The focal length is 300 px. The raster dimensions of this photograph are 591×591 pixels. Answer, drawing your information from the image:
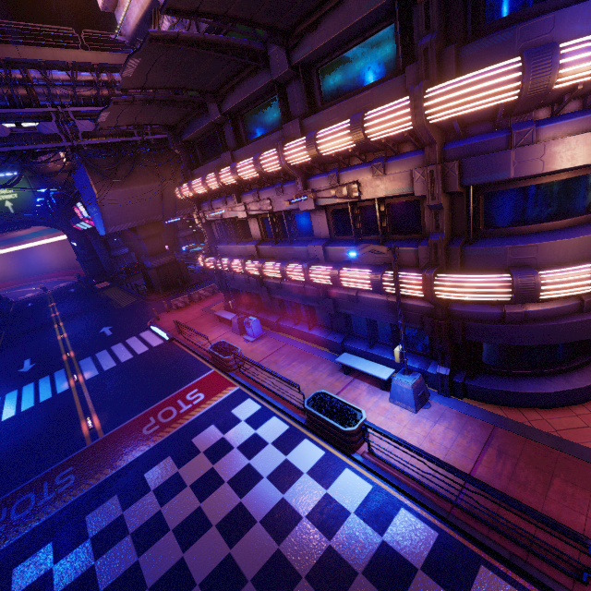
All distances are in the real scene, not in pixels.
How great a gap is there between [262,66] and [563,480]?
15.3 metres

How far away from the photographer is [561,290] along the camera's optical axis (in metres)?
7.26

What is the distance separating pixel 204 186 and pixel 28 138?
14979 millimetres

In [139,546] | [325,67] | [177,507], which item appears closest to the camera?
[139,546]

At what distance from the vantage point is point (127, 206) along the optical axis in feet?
93.4

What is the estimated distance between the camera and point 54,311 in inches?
1447

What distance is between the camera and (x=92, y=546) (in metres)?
8.47

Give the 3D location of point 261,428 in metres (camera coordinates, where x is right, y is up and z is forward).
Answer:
(-1.28, -5.07, 11.23)

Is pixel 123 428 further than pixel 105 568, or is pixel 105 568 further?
pixel 123 428

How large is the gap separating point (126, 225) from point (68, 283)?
3580 centimetres

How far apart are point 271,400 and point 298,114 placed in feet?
37.2

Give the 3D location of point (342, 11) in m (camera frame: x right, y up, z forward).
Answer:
(1.30, 7.93, 8.25)

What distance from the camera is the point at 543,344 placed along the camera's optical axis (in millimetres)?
9156

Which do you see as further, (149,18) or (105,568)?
(149,18)

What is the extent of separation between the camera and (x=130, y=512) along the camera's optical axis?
9.20 m

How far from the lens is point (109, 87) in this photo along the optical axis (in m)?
22.1

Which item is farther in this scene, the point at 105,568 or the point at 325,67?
the point at 325,67

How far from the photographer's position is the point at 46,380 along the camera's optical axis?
1908 cm

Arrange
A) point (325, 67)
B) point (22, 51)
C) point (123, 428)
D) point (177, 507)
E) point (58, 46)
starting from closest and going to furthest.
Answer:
1. point (177, 507)
2. point (325, 67)
3. point (123, 428)
4. point (22, 51)
5. point (58, 46)

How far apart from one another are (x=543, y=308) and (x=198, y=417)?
42.2ft

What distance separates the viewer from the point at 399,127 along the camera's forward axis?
25.1ft

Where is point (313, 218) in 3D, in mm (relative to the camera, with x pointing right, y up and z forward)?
(776, 3325, 12742)

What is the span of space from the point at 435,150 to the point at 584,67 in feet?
9.34
